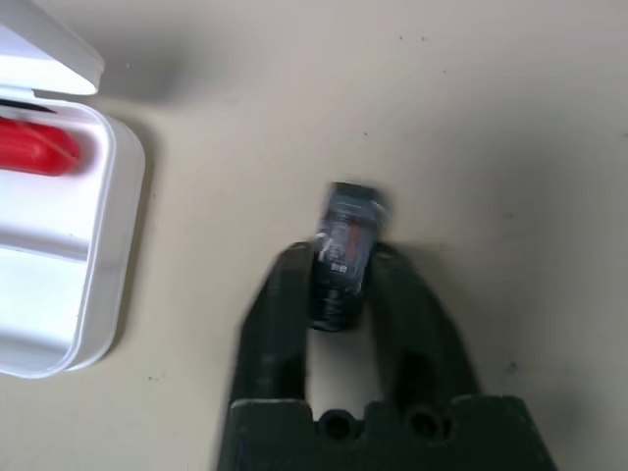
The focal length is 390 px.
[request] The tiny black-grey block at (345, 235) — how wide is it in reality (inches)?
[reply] About 0.6 inches across.
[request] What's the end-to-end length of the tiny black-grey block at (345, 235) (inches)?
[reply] around 1.7 inches
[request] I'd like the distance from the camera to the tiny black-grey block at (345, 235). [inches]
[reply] I'd estimate 4.4 inches.
